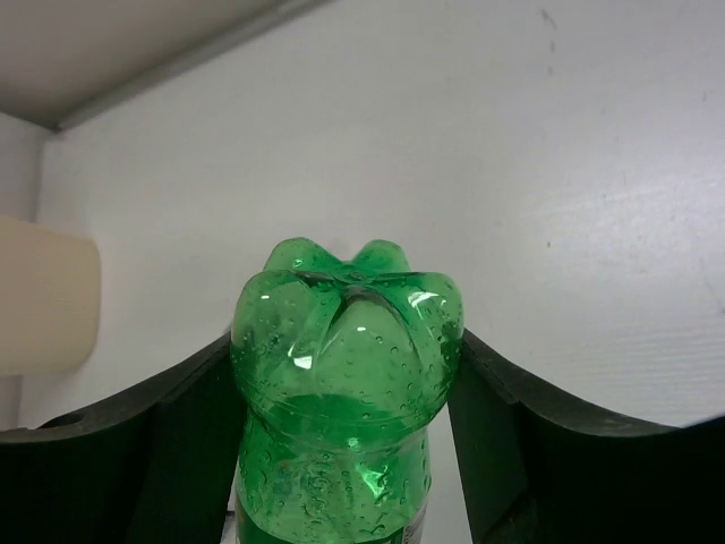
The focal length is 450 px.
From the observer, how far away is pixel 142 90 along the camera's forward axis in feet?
2.205

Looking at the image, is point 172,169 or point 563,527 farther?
point 172,169

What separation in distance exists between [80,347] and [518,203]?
1.956 ft

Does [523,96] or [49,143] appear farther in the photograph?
[49,143]

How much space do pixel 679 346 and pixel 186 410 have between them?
0.342 meters

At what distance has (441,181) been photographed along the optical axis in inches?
16.44

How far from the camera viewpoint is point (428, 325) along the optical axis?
0.367 feet

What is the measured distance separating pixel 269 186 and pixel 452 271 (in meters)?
0.244

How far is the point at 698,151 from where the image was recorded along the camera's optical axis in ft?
1.066

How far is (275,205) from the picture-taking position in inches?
20.07

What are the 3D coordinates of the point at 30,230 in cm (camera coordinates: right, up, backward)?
(-44.6, 5.9, -58.9)

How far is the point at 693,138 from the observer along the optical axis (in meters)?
0.327

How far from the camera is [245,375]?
0.107 meters

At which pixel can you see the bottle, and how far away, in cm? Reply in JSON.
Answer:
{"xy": [347, 374], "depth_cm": 10.1}

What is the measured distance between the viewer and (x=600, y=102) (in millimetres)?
361

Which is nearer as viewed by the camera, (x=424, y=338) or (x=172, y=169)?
(x=424, y=338)

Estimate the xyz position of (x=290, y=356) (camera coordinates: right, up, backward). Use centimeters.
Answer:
(-1.7, -1.8, -10.1)

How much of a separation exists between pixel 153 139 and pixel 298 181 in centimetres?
28.3
